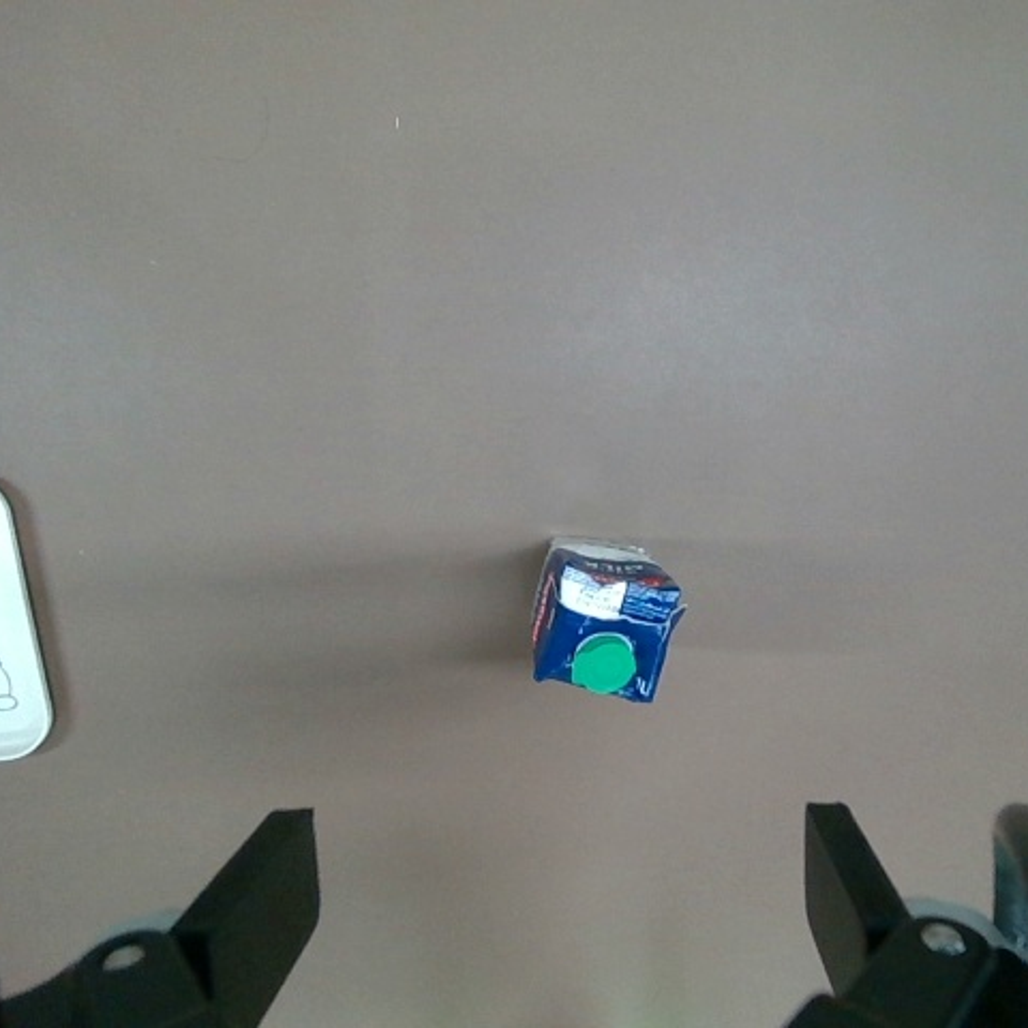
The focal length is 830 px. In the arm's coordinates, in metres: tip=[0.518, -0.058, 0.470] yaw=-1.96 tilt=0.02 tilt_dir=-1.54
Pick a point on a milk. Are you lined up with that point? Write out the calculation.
Milk: at (605, 624)
Where the gripper would land: (582, 570)
Offset right in the picture ≈ 0.011 m
Offset up in the picture ≈ -0.027 m
Picture right, in the arm's axes = (cos(yaw), sin(yaw)) = (cos(-1.96), sin(-1.96)) = (-0.379, -0.925)
Picture up, in the arm's axes = (-sin(yaw), cos(yaw)) = (0.925, -0.379)
Move = offset right × picture right + offset up × picture up = 0.011 × (-0.379, -0.925) + (-0.027) × (0.925, -0.379) = (-0.029, 0.000) m
Target = tip + move = (0.518, -0.058) + (-0.029, 0.000) = (0.489, -0.058) m
Length of the move = √((-0.029)² + 0.000²) = 0.029 m
Lined up (within 0.02 m)? 0.029 ≥ 0.02, so no
